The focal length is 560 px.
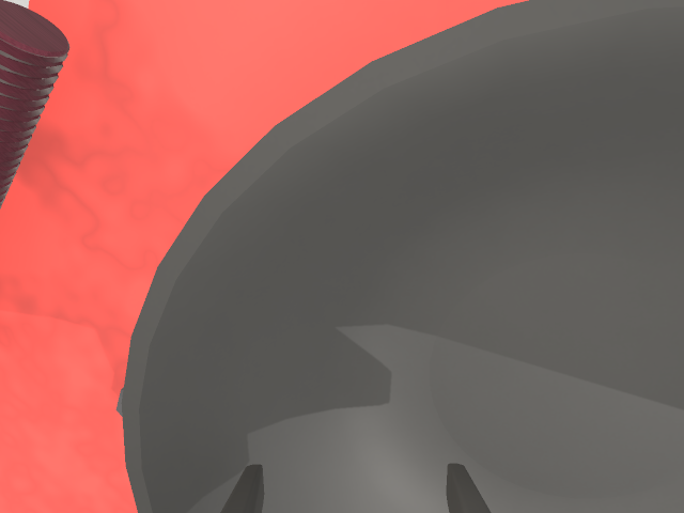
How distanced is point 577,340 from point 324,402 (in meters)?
0.054

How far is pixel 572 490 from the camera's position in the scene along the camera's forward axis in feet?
0.415

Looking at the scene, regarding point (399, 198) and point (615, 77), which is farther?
point (399, 198)

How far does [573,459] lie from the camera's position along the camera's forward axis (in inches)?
4.85

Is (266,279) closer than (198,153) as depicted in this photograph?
Yes

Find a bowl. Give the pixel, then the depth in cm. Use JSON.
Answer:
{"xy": [500, 278], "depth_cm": 11.1}

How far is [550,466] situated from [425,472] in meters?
0.028

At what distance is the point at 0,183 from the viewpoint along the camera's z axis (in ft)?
0.387

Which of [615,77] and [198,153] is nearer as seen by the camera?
[615,77]

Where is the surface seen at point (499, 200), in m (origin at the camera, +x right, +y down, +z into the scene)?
(0.028, -0.010, 0.101)

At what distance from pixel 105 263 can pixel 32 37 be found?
0.056 meters

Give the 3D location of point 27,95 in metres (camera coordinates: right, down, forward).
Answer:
(-0.059, -0.030, 0.106)

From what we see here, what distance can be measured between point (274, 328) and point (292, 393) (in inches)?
0.74

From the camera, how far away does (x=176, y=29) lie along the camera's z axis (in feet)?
0.367

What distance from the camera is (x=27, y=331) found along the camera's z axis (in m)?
0.156

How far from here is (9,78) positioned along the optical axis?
0.102 meters

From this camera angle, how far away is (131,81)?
119 mm

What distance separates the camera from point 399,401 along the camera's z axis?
0.419ft
